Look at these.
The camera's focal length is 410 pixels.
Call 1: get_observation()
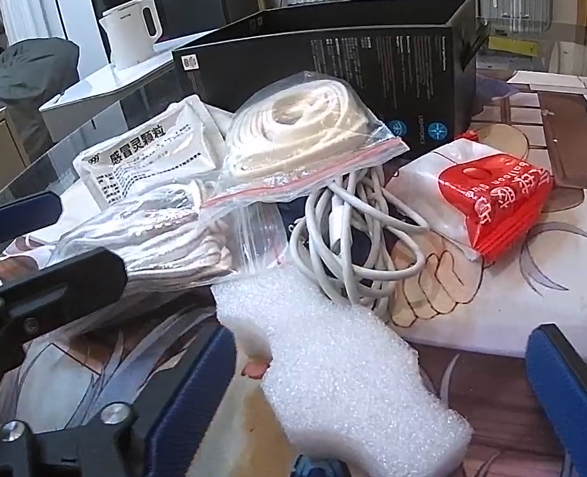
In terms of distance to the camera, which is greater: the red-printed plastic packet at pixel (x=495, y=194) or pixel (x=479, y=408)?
red-printed plastic packet at pixel (x=495, y=194)

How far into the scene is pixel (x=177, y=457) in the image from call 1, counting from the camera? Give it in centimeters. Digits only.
7.4

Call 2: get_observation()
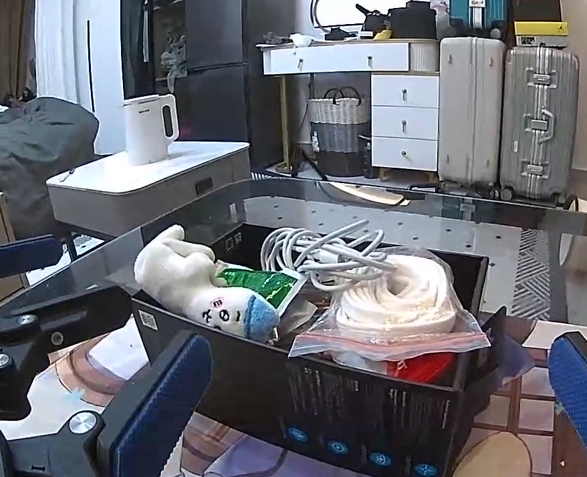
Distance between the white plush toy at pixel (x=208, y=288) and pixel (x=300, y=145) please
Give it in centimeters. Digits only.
237.8

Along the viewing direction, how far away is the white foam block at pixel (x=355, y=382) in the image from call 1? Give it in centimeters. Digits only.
9.7

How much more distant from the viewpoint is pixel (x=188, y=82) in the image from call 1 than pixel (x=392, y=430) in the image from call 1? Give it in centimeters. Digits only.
16.4

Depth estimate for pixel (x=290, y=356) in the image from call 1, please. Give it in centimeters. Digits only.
10.9

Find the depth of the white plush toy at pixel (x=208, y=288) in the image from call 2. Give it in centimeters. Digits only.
20.3

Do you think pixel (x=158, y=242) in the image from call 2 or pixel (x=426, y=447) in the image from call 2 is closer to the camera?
pixel (x=426, y=447) in the image from call 2

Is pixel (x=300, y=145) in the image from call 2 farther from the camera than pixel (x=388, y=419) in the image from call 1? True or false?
true

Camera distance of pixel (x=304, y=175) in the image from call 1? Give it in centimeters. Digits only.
14.8

